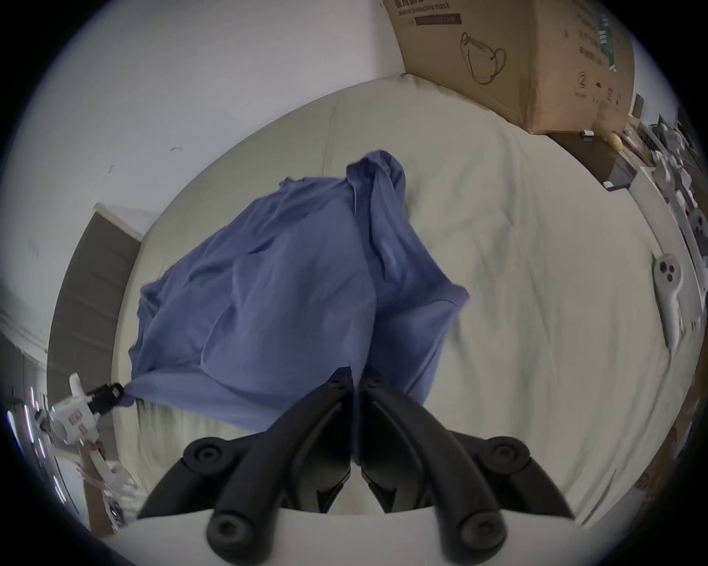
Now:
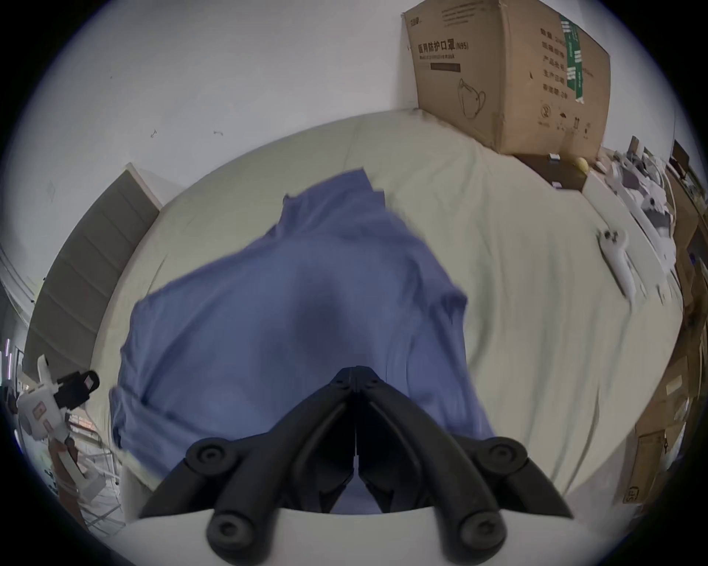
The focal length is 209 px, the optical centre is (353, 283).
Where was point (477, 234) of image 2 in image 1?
[538, 311]
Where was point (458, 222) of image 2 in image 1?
[511, 289]
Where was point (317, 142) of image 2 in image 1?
[287, 137]
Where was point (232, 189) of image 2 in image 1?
[197, 222]
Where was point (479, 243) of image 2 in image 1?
[540, 330]
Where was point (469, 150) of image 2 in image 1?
[495, 131]
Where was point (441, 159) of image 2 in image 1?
[463, 150]
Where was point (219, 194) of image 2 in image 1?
[186, 229]
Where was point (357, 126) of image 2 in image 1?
[335, 107]
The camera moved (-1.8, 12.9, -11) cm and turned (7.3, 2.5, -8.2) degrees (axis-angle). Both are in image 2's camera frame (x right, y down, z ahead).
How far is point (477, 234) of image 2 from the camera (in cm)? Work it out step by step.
In image 1: (538, 311)
Lens distortion: too large to triangulate
Depth ≈ 24.6 cm
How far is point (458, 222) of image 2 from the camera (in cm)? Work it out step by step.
In image 1: (511, 289)
Lens distortion: too large to triangulate
Depth ≈ 26.4 cm
